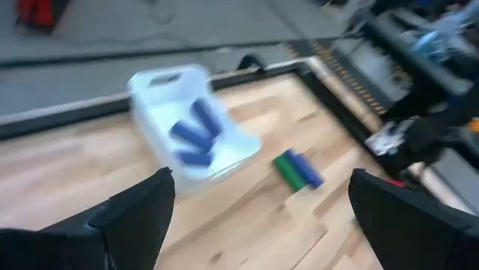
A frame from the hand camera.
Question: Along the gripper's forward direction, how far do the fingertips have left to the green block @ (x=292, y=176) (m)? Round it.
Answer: 0.31m

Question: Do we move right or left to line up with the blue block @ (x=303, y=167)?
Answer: Right

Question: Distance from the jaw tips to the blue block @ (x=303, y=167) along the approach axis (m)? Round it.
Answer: 0.33m

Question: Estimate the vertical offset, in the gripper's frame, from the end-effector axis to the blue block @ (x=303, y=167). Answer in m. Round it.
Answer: 0.16m down

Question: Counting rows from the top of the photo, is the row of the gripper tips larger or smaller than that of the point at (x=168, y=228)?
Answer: Smaller

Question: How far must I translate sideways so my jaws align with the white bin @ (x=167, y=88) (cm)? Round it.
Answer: 14cm left

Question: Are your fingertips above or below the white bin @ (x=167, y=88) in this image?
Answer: Below

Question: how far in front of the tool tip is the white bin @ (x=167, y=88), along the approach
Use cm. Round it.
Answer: 33cm

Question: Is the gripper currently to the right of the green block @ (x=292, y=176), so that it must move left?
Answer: No

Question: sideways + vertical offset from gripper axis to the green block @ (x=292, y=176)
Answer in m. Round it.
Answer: 0.08m right / 0.17m down

